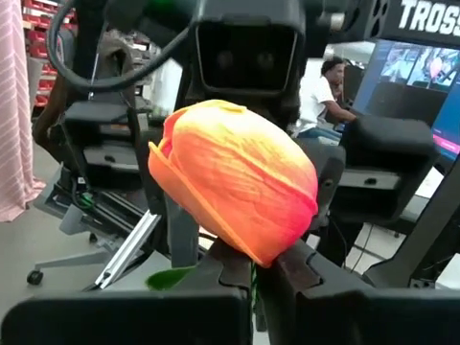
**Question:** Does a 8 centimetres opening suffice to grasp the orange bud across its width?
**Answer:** yes

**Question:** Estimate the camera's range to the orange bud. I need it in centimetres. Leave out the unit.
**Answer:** 7.8

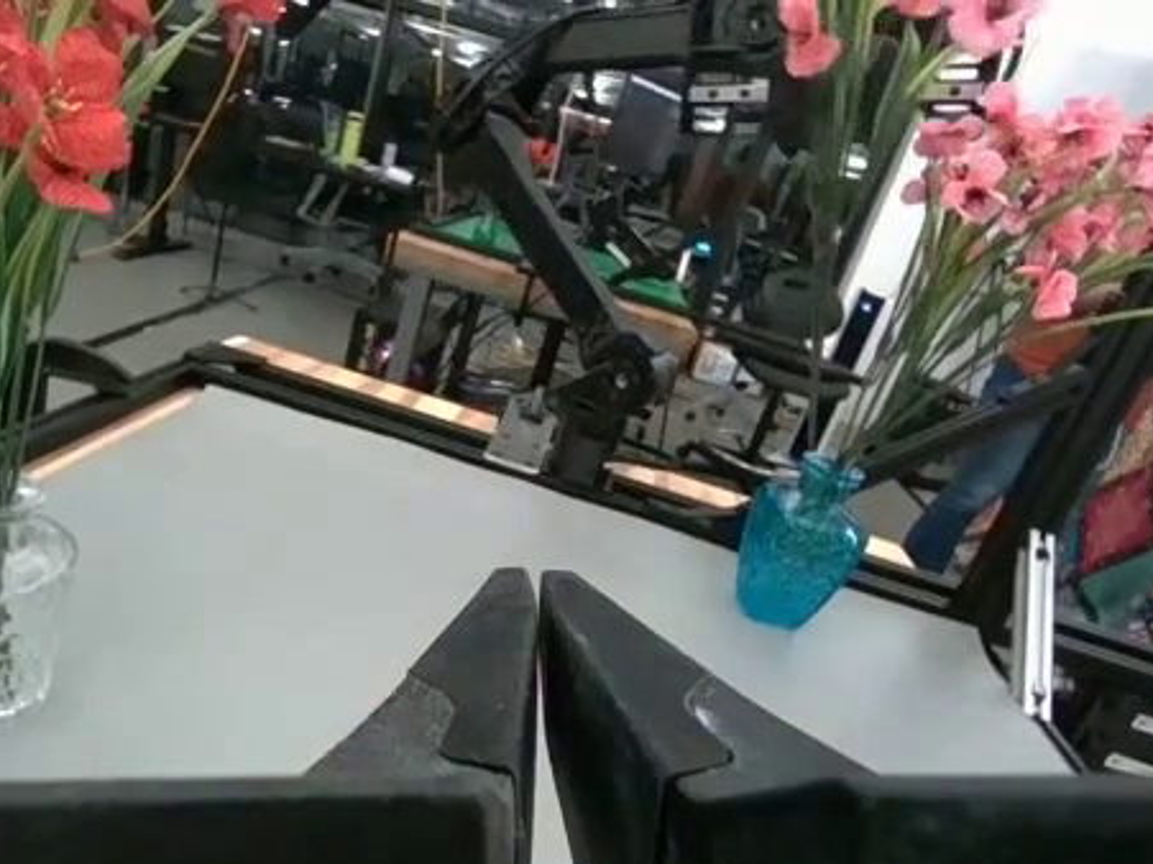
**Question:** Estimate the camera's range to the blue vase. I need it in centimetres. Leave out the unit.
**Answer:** 59.5

